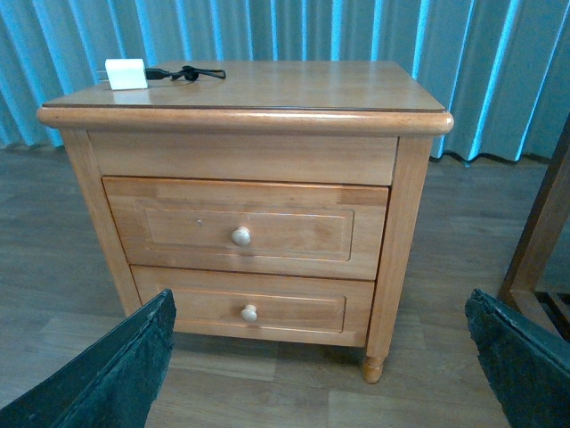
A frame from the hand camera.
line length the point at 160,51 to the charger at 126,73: 111 cm
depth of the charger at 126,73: 47 cm
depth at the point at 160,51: 143 cm
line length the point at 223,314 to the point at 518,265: 60 cm
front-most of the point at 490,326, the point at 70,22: The point at 490,326
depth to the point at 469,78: 134 cm
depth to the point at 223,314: 58 cm
